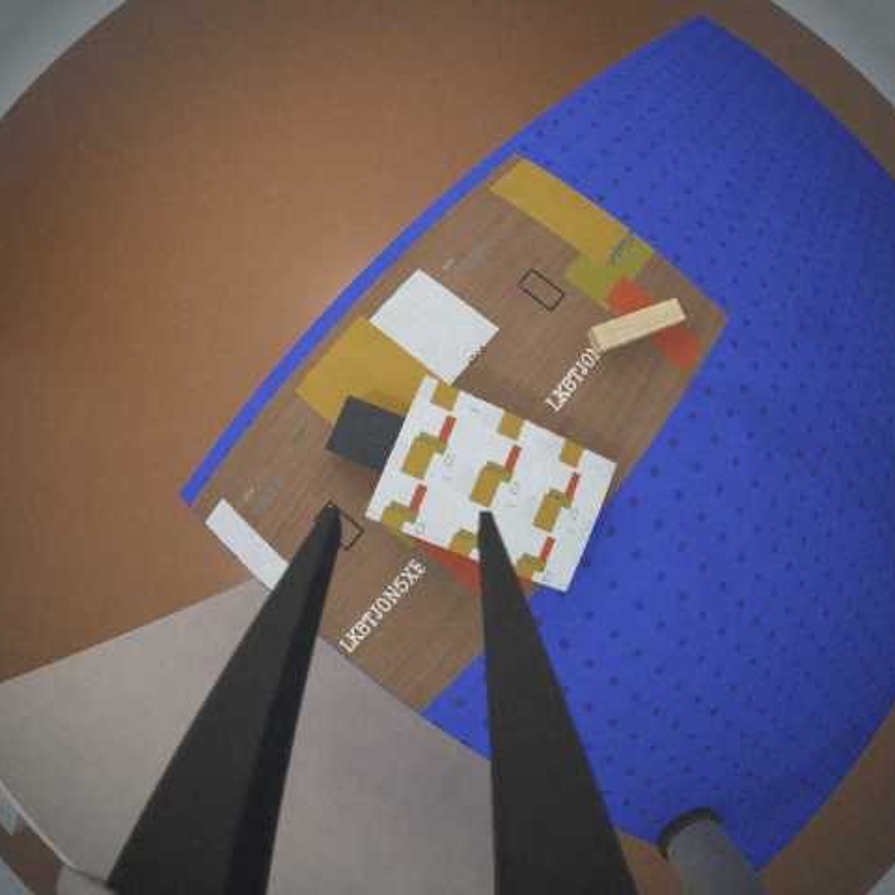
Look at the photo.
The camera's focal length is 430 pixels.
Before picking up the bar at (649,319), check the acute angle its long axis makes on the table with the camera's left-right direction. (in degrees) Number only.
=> 22
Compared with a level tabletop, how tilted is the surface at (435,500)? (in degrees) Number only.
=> 10
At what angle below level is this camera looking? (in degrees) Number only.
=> 85
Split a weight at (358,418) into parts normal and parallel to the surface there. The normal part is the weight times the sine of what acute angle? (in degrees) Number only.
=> 90
